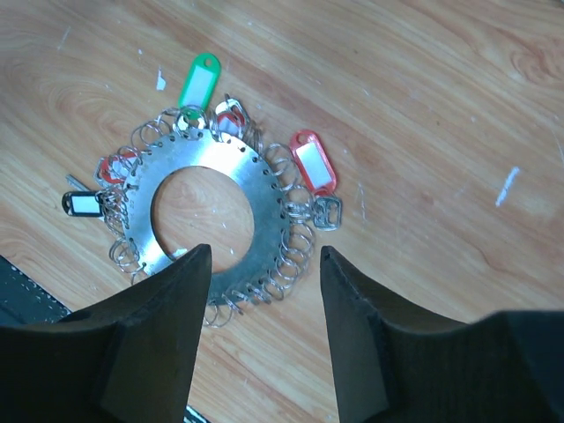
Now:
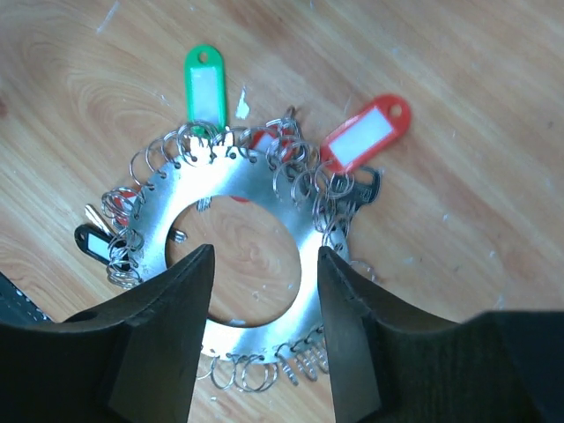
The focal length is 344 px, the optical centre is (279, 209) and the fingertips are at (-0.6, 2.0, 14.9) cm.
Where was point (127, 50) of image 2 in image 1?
[78, 58]
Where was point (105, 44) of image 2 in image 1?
[63, 56]
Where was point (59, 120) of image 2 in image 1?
[36, 117]
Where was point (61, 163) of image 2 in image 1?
[39, 150]
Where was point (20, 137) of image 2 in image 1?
[8, 137]
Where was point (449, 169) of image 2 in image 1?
[302, 95]
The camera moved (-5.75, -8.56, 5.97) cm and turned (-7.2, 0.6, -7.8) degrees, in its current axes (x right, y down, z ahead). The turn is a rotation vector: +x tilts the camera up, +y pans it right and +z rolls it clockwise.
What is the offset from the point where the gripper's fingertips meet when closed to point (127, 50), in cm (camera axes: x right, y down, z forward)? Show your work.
In image 1: (78, 58)
Lens distortion: small
Corrected for the turn = (78, 58) rotated by (7.2, -0.6, 7.8) degrees = (86, -27)
Disparity in y = -27 − 50 = -77 px
Pixels from centre = -27 − 209 = -236 px
Depth = (focal length × move down − pixels from centre × move ahead) / disparity = (344 × (-8.56) − (-236) × 5.97) / (-77) = (-2944.64 − (-1408.92)) / (-77) = -1535.72 / (-77) = 19.9 cm
Right of the camera = (x − centre x) × depth / focal length = (127 − 279) × 19.9 / 344 = -8.8 cm
Down from the camera = (y − centre y) × depth / focal length = (50 − 209) × 19.9 / 344 = -9.2 cm
From the fingertips = (right, down, depth) − fingertips = (-8.8, -9.2, 19.9) − (-0.6, 2.0, 14.9) = (-8.2, -11.2, 5.0) cm
Between the fingers? no
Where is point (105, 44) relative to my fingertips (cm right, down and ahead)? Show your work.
In image 1: (63, 56)
Lens distortion: small
Corrected for the turn = (63, 56) rotated by (7.2, -0.6, 7.8) degrees = (69, -32)
Disparity in y = -32 − 44 = -76 px
Pixels from centre = -32 − 209 = -241 px
Depth = (focal length × move down − pixels from centre × move ahead) / disparity = (344 × (-8.56) − (-241) × 5.97) / (-76) = (-2944.64 − (-1438.77)) / (-76) = -1505.87 / (-76) = 19.8 cm
Right of the camera ≈ -10.2 cm
Down from the camera ≈ -9.6 cm
From the fingertips = (right, down, depth) − fingertips = (-10.2, -9.6, 19.8) − (-0.6, 2.0, 14.9) = (-9.6, -11.6, 4.9) cm
Between the fingers? no
